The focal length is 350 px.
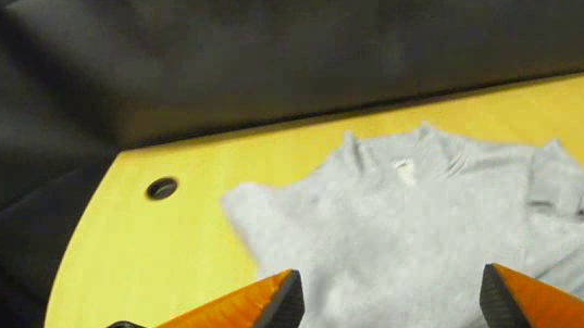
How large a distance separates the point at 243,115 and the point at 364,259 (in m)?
0.320

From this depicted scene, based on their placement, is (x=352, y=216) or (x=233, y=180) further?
(x=233, y=180)

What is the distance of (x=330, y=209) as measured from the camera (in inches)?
14.72

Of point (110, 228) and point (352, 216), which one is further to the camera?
point (110, 228)

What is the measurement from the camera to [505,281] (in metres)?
0.110

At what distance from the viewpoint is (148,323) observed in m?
0.288

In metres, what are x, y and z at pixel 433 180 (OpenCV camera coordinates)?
(0.158, 0.024, 0.370)

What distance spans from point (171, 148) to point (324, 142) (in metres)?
0.261

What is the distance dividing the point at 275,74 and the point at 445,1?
0.894 ft

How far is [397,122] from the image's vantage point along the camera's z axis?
19.57 inches

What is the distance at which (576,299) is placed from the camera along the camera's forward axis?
0.083 metres

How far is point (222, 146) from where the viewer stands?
53.7 cm

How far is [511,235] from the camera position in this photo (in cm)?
28.2

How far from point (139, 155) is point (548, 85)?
741mm

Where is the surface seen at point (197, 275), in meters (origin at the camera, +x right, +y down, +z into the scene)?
(-0.103, 0.127, 0.332)

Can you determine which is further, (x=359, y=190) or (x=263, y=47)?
(x=263, y=47)

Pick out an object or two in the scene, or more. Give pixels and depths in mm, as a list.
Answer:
- yellow table [157, 262]: 361 mm
- grey long-sleeved garment [407, 273]: 290 mm

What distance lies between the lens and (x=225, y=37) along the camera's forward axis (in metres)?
0.445
